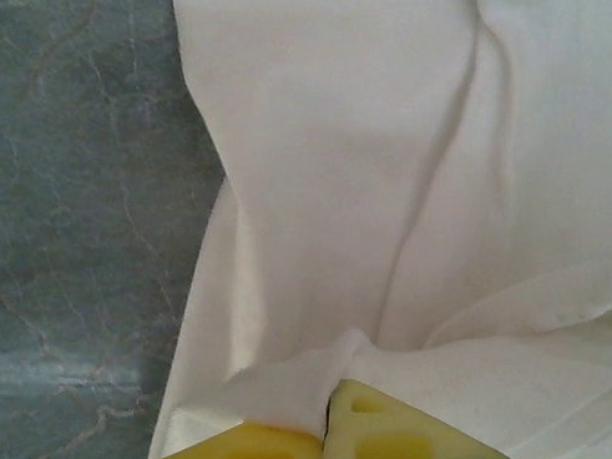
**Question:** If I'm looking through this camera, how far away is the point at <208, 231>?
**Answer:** 15.4 centimetres

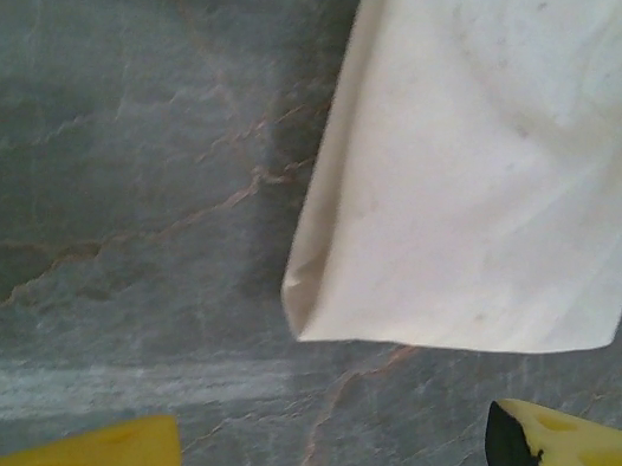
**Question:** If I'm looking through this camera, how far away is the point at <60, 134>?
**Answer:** 12.8 centimetres

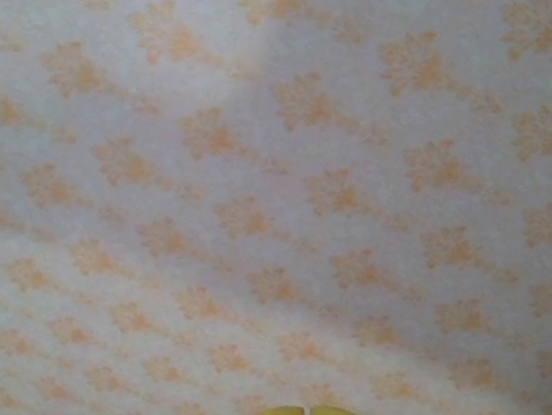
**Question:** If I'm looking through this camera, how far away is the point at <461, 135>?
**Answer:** 49.5 centimetres

